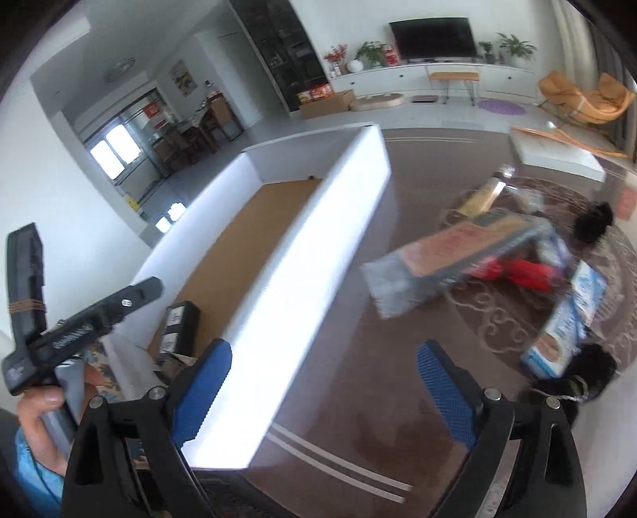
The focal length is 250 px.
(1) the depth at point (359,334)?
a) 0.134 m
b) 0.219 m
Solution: b
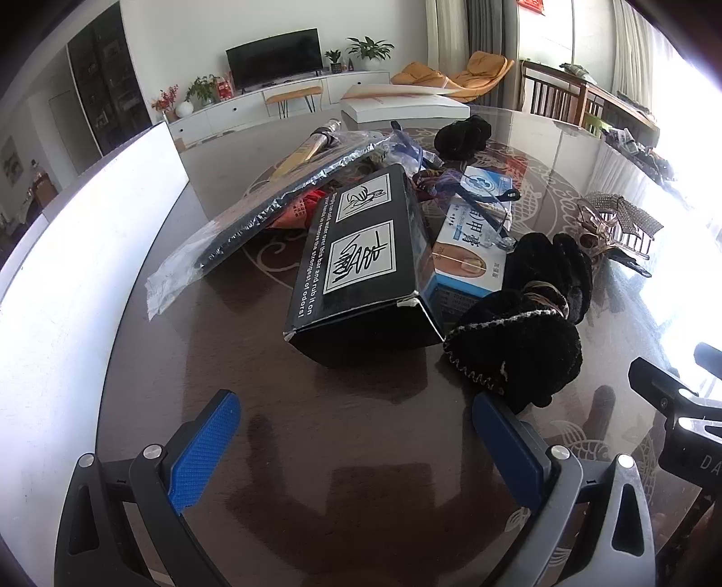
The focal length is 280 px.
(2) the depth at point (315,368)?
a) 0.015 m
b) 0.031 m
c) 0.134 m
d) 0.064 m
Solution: c
